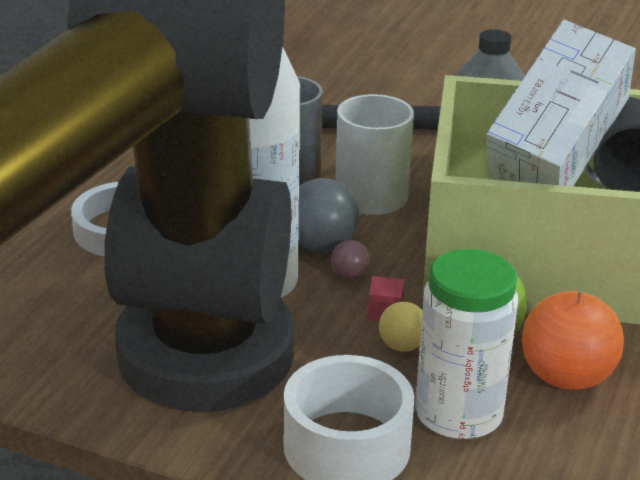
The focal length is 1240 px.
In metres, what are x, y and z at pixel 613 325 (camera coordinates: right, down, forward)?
(0.221, 0.064, 0.935)

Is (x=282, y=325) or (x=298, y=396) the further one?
(x=282, y=325)

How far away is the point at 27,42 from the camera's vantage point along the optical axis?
3219 mm

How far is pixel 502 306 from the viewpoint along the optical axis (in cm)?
85.2

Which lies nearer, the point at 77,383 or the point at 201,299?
the point at 201,299

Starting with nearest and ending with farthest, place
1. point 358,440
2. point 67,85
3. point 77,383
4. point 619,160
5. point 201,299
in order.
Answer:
point 67,85, point 358,440, point 201,299, point 77,383, point 619,160

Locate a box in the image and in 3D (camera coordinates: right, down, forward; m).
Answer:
(561, 108), at (0.193, -0.105, 0.994)

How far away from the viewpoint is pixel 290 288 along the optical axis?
1066 mm

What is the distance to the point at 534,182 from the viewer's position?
1.012 m

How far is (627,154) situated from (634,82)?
34.3 cm

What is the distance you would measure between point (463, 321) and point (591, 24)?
831mm

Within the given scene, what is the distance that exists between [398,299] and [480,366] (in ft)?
0.529

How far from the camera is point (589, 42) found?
3.348 feet

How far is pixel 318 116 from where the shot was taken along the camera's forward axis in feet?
3.881

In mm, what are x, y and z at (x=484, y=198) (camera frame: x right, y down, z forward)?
(132, -33, 994)

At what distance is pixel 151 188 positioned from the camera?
2.818ft

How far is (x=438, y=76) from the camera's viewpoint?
1.435m

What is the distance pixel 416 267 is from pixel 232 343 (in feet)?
0.750
